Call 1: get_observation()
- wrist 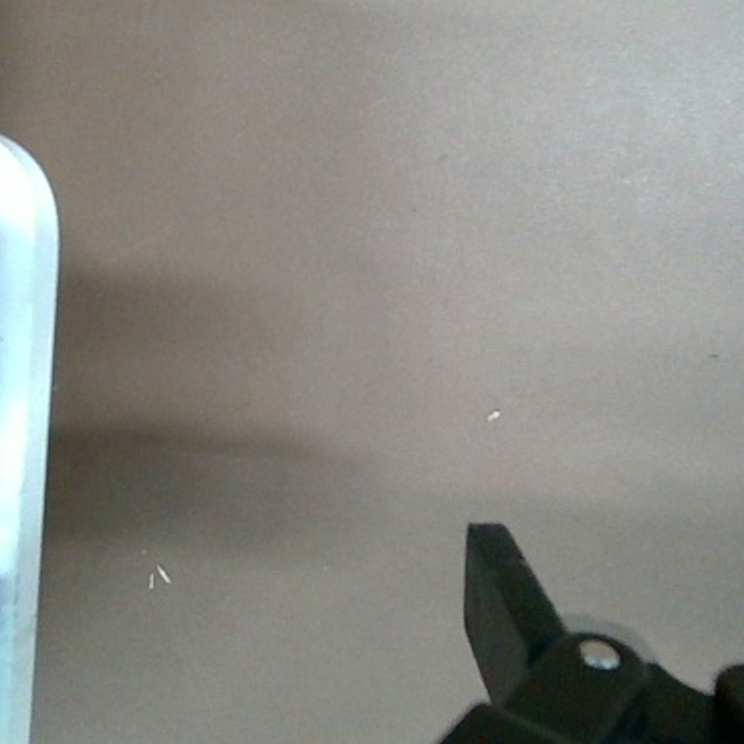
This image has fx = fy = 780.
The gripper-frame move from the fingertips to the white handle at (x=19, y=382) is 33 mm to the left, 47 mm up and 32 mm back.
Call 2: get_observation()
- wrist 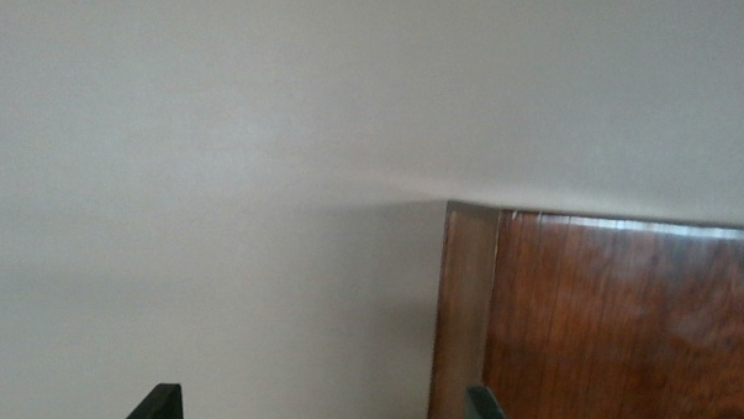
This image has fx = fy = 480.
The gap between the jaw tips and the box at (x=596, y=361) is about 212 mm.
